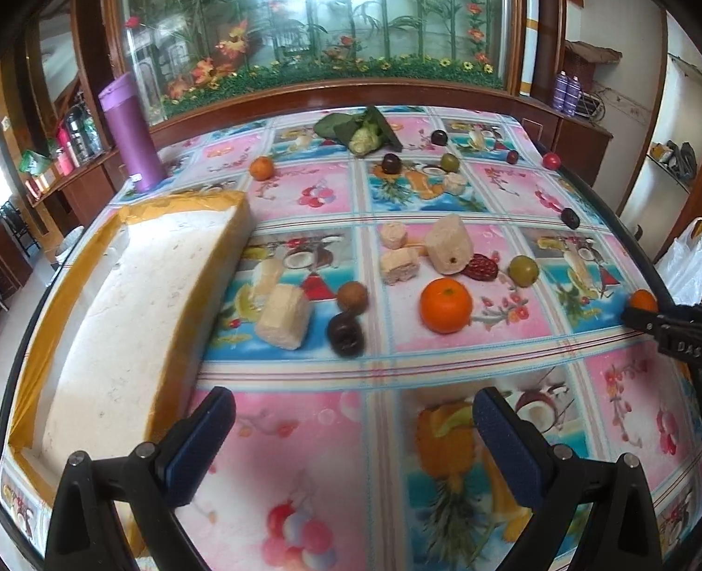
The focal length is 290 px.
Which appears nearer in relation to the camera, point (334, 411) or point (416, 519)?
point (416, 519)

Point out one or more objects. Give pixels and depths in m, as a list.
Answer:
- white foam box (124, 311): 0.207 m

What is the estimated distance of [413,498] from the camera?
0.375ft

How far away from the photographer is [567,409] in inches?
5.26

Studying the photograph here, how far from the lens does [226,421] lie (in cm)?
9.6

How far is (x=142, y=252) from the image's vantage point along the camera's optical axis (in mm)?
257

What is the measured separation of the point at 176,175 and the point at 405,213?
1.305ft

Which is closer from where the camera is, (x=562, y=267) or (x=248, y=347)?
(x=248, y=347)

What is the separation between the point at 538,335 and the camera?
173mm

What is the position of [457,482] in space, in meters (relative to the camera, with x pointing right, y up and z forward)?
(0.056, -0.103, 0.117)

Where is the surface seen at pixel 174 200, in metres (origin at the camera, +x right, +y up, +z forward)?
(-0.183, 0.092, 0.250)

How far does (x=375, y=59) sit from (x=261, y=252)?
1192 millimetres

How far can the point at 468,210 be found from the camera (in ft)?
0.89

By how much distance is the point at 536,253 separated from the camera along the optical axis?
9.00 inches

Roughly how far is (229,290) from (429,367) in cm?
16.1

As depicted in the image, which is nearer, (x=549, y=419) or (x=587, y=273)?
(x=549, y=419)

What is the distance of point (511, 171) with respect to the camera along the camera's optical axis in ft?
1.12

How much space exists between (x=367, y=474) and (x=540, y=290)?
0.624 ft
